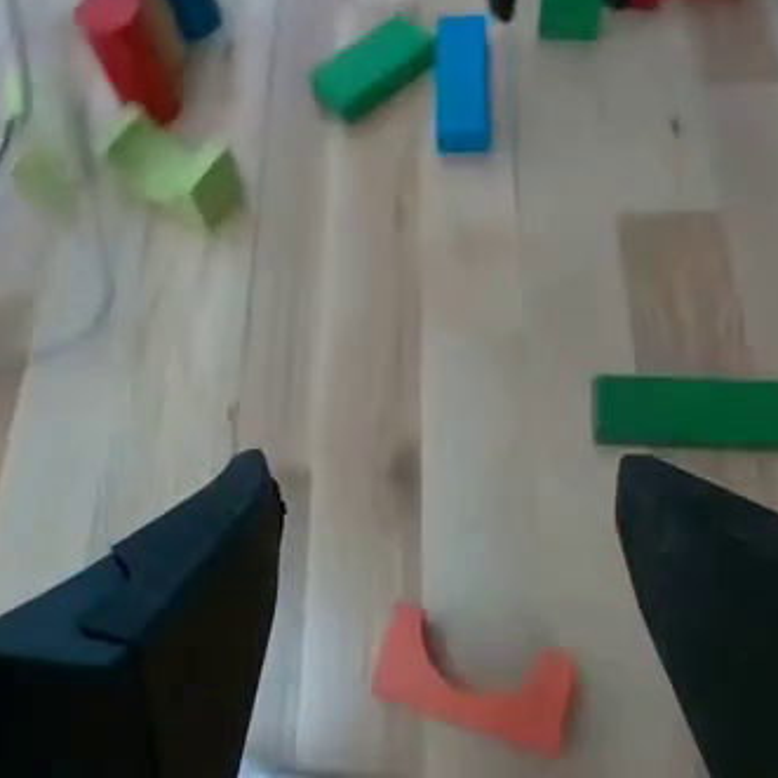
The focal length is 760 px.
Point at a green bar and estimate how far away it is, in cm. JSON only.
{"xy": [699, 412], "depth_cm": 28.5}
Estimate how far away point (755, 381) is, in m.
0.287
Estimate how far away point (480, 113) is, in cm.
35.5
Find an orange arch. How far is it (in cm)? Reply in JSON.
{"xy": [483, 711], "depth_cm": 23.4}
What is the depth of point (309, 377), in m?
0.322
